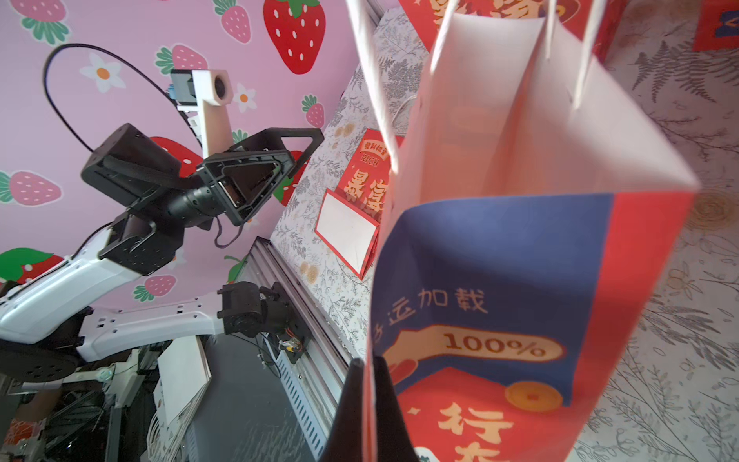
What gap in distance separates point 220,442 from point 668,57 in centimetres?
100.9

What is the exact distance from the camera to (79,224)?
57.0 cm

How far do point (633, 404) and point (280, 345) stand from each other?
0.525m

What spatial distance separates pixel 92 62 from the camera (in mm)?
495

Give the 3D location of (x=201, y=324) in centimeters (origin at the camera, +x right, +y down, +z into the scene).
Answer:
(-29.3, 15.2, 46.0)

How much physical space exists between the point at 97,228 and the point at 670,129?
0.995 metres

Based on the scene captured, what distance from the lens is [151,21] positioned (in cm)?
52.1

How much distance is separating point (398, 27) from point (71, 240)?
0.899 m

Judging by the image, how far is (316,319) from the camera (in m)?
0.556

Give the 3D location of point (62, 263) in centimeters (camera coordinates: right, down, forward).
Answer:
(-37.4, 3.7, 31.7)

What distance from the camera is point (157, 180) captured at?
0.267 meters

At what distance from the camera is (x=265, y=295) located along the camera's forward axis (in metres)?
0.653

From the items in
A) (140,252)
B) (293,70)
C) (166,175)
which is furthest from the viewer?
(293,70)

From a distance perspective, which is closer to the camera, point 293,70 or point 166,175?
point 166,175

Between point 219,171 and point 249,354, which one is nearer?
point 219,171

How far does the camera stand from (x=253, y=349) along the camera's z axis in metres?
0.656

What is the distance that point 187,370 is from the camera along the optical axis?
753 mm
